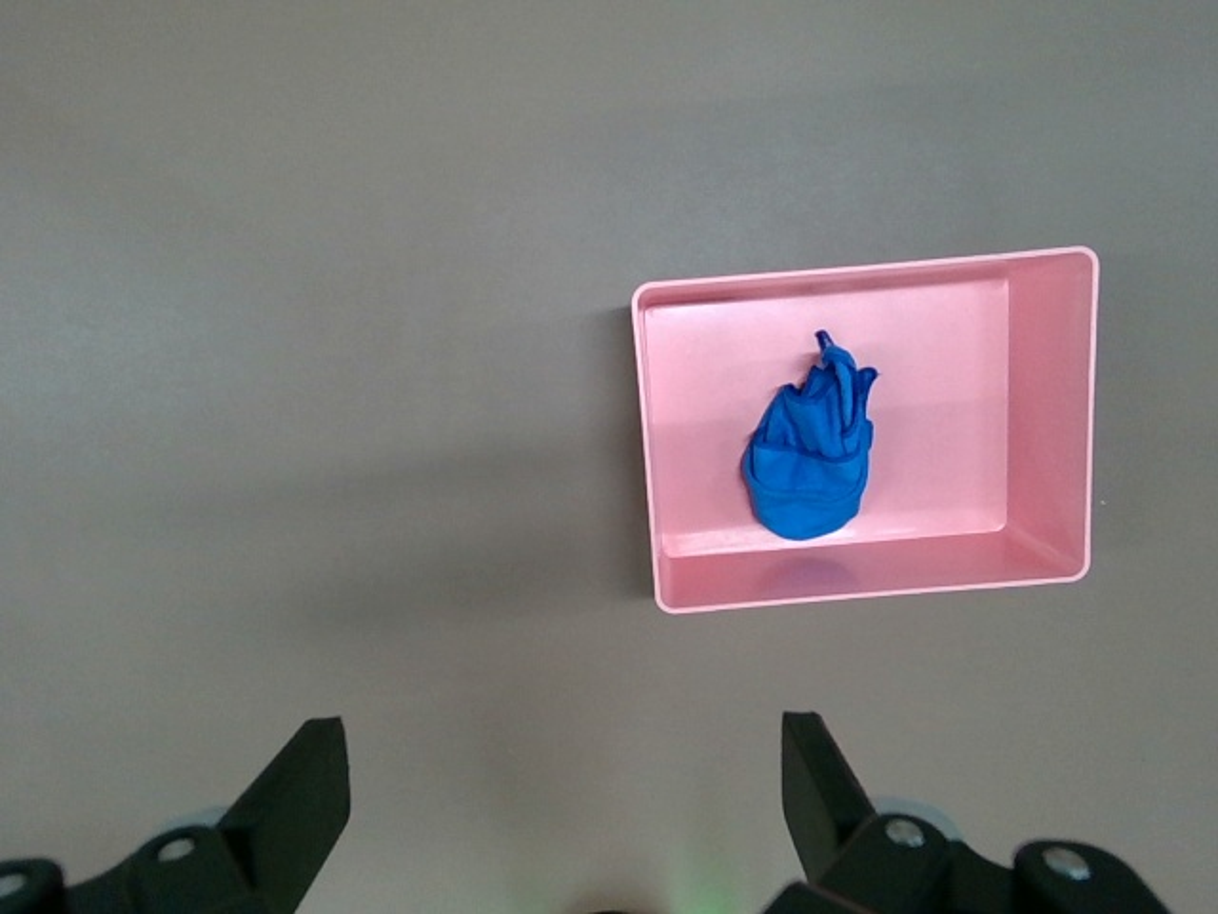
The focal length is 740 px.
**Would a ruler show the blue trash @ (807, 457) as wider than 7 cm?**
Yes.

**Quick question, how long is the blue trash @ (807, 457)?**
15.4 cm.

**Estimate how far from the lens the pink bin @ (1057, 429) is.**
54.9 cm.

